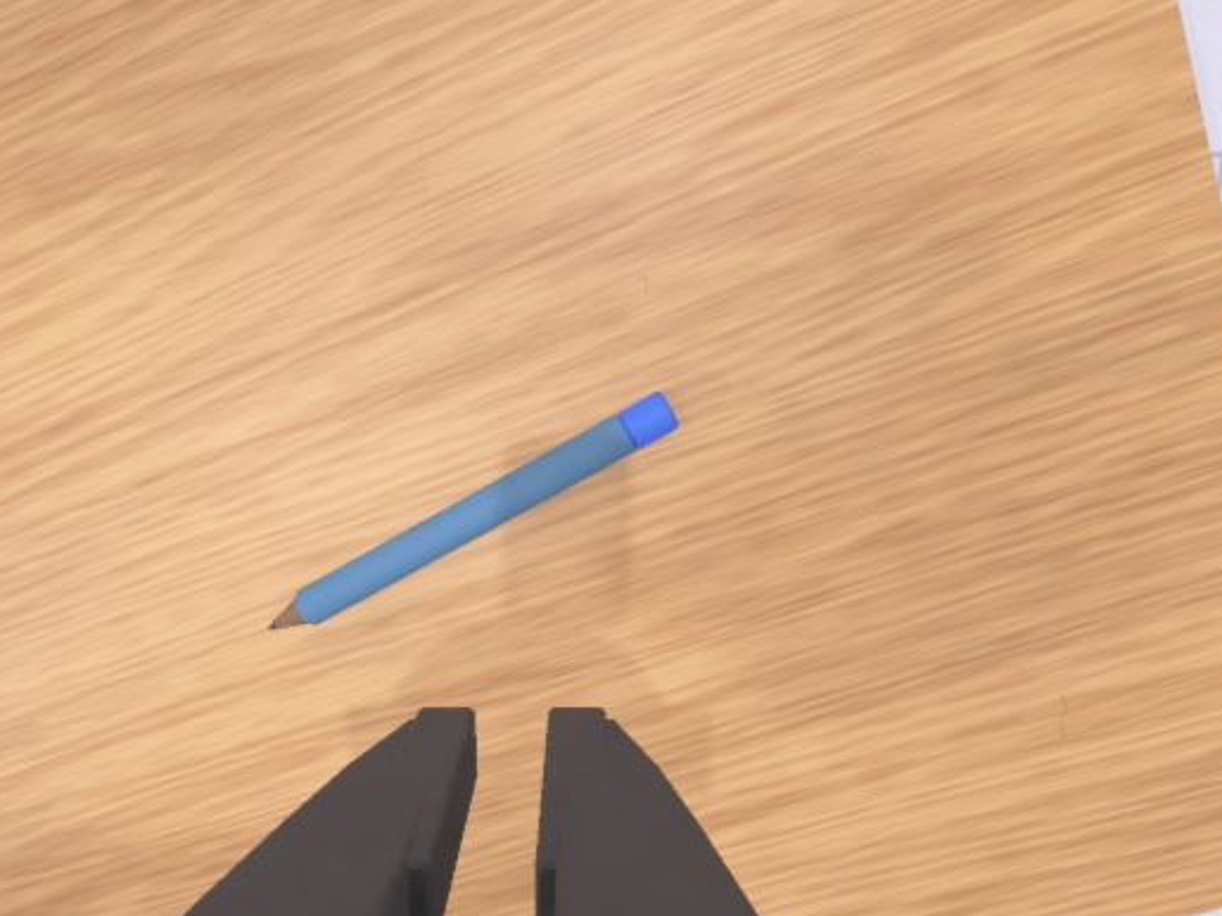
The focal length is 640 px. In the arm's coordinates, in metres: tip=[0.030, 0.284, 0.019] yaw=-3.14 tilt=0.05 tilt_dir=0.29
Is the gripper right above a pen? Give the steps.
Pen: pixel (482, 511)
Going straight down, the gripper lands at: (556, 562)
Gap right in the image: about -0.017 m
Gap up in the image: about 0.017 m
Image right, in the arm's axes = (cos(yaw), sin(yaw)) = (cos(-3.14), sin(-3.14)) = (-1.000, -0.002)
Image up, in the arm's axes = (-sin(yaw), cos(yaw)) = (0.002, -1.000)
Move = gap right * image right + gap up * image up = -0.017 * (-1.000, -0.002) + 0.017 * (0.002, -1.000) = (0.017, -0.017) m
Target = tip + move = (0.030, 0.284) + (0.017, -0.017) = (0.047, 0.267) m
Distance to move = sqrt(0.017^2 + (-0.017)^2) = 0.024 m
Lined up (within 0.02 m)? 0.024 >= 0.02, so no
